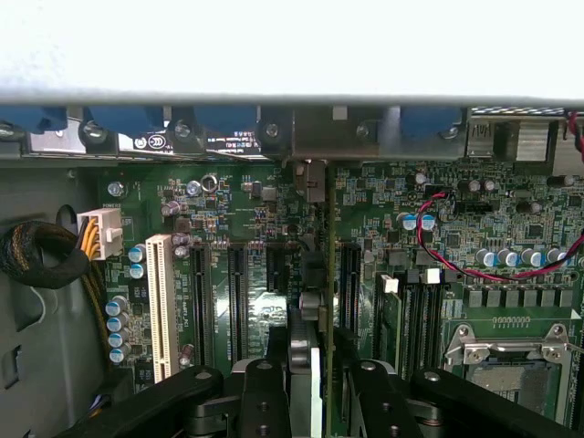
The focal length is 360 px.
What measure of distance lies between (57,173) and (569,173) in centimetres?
24.0

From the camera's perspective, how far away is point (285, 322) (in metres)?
0.199

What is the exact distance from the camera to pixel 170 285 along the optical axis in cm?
19.3

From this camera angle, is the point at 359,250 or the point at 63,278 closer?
the point at 63,278

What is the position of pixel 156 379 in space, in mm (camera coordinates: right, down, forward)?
(-73, 85, 194)

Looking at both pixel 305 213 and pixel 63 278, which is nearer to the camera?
pixel 63 278

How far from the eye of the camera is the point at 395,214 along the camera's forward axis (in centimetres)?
19.6

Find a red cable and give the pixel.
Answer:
[447, 265]

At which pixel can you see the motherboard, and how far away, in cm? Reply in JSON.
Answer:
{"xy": [237, 210], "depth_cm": 19.4}

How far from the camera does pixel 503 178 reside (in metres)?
0.194

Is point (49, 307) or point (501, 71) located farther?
point (49, 307)

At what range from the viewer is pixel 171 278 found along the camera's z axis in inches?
7.62

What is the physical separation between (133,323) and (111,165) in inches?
3.44

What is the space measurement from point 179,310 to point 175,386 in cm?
11.5

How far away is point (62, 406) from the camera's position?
0.172 meters

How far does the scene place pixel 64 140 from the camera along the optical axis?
8.4cm

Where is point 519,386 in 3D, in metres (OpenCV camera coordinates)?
(0.135, 0.097, 0.210)

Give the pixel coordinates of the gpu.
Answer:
[310,274]

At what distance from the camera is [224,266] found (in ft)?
0.648

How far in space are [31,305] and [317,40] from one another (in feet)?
0.555
